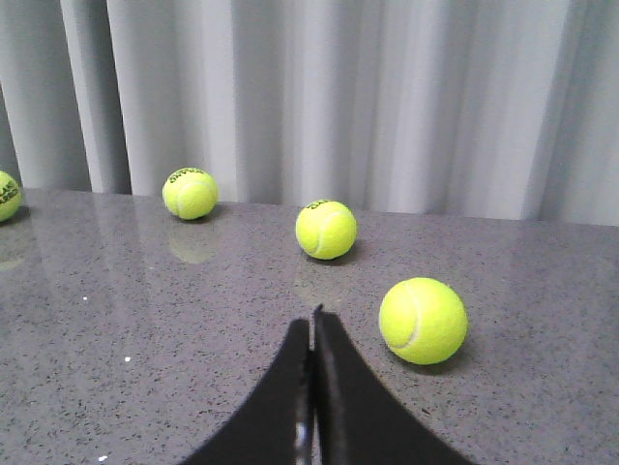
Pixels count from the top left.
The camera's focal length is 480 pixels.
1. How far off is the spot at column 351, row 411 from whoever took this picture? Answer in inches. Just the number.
2.9
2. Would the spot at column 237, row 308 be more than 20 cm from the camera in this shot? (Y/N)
Y.
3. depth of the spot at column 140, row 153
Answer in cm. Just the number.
69.0
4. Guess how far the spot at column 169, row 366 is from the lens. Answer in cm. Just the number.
37.3
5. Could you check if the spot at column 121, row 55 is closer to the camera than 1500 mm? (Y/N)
Y.
